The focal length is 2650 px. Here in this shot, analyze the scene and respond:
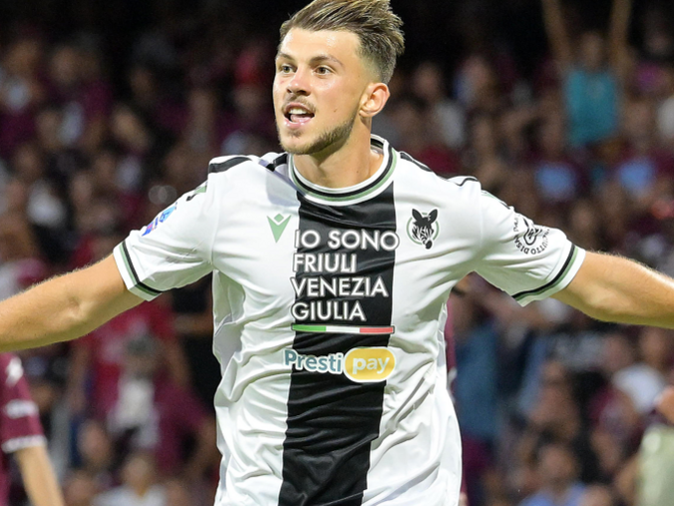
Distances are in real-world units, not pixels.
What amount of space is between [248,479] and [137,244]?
0.75 m

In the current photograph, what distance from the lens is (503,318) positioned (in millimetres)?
19429

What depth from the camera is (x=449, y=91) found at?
79.7 feet

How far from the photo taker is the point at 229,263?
7.64 meters

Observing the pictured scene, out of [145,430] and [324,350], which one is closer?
[324,350]

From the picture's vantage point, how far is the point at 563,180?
20993 millimetres

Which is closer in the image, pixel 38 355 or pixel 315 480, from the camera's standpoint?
pixel 315 480

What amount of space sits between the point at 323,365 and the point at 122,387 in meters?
12.8

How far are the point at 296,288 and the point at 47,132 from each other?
56.9ft

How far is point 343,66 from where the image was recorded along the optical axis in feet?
25.1

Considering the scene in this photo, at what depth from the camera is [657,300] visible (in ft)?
25.2

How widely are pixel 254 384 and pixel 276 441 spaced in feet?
0.68

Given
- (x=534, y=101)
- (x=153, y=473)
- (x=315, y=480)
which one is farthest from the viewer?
(x=534, y=101)

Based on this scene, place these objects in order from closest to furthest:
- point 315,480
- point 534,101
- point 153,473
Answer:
point 315,480 < point 153,473 < point 534,101

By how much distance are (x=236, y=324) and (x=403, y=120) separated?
48.0ft

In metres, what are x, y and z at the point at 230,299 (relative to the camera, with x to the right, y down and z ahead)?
(-0.31, 0.14, 7.86)

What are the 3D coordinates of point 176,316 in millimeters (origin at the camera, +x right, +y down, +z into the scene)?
(-1256, 501, 20834)

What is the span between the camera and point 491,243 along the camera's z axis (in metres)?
7.73

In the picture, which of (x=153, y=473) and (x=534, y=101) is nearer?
(x=153, y=473)

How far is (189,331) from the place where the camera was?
2063 centimetres

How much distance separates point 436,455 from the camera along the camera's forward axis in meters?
7.76

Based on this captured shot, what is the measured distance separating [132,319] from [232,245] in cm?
1296

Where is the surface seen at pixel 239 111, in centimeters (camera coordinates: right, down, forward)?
(-88, -129, 2410)
